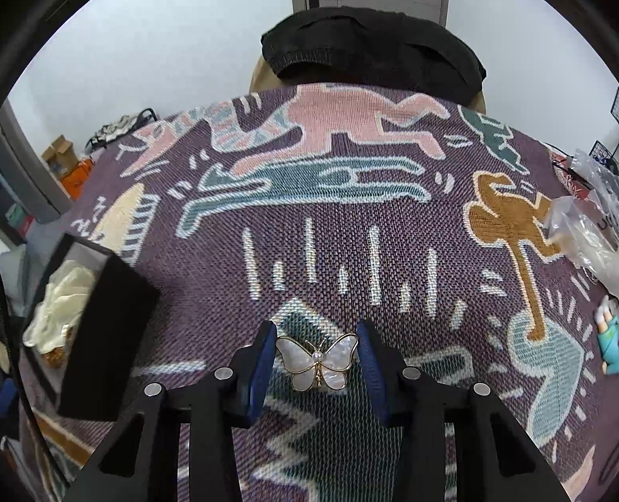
Of the woven blanket at (x=352, y=239) and pixel (x=316, y=184), nearest the camera position is the woven blanket at (x=352, y=239).
The z-distance from the camera to the pearly gold-rimmed butterfly brooch at (x=317, y=362) is 12 centimeters.
Given pixel (x=264, y=223) and pixel (x=173, y=376), the farther one from the lens is pixel (x=264, y=223).
Measured in 3D, the distance from the pearly gold-rimmed butterfly brooch at (x=317, y=362) to the woven blanket at (x=352, y=239) is 9 centimeters.
The distance from the camera to pixel (x=363, y=113) comes out to 26 centimeters.
Between pixel (x=189, y=74) and pixel (x=149, y=380), the one that comes first in depth is pixel (x=149, y=380).
